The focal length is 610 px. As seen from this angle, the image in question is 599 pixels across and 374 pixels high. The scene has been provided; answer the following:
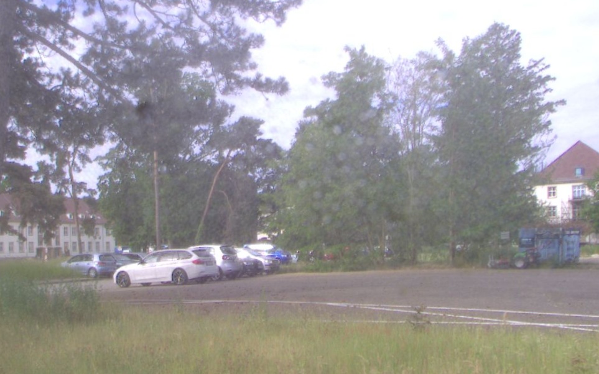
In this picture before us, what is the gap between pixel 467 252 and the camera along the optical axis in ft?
95.9

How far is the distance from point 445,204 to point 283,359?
84.6ft

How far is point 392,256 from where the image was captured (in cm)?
3205

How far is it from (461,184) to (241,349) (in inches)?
820

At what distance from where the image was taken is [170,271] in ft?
77.7

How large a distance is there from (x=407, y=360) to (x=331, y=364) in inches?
30.6

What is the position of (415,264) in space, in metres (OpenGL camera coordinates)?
(5.45, -3.60, -29.80)

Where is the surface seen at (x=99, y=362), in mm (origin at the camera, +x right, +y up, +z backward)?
(-1951, -1648, -5665)

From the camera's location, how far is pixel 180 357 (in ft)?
20.0

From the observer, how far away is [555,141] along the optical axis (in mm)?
27758

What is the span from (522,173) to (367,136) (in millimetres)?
7685

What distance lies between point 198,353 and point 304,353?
1080 mm

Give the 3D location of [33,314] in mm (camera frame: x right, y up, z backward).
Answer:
(-3936, -1799, -8498)

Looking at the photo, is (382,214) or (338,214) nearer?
(338,214)

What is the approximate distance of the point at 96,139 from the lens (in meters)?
17.8

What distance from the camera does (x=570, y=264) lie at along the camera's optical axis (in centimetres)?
2877

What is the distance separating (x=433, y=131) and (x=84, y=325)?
2605 cm

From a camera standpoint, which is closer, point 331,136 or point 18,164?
point 331,136

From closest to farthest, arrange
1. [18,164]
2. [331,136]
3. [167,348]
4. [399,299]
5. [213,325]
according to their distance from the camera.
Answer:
1. [167,348]
2. [213,325]
3. [399,299]
4. [331,136]
5. [18,164]

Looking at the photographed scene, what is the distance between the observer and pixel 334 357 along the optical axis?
19.2 ft

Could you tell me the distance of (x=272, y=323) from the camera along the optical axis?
845cm

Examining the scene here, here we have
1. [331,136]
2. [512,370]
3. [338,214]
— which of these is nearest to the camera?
[512,370]

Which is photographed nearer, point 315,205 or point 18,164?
point 315,205
